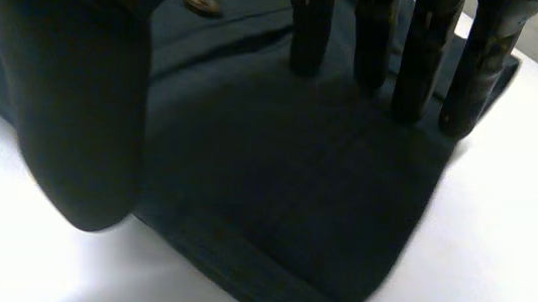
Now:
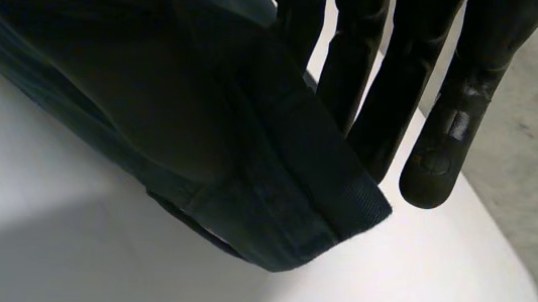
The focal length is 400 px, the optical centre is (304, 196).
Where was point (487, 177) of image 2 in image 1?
out of view
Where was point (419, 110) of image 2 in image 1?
out of view
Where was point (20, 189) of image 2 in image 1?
out of view
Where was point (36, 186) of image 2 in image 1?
out of view
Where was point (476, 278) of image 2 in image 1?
out of view
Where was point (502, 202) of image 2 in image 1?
out of view
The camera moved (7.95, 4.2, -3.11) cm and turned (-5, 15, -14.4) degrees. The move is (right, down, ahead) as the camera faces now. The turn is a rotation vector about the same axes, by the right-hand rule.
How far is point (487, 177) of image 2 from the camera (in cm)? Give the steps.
Same point in image 1: out of view, so can't triangulate
Estimated depth: about 62.1 cm
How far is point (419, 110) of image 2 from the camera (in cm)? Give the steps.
Same point in image 1: out of view, so can't triangulate
Estimated depth: about 63.1 cm
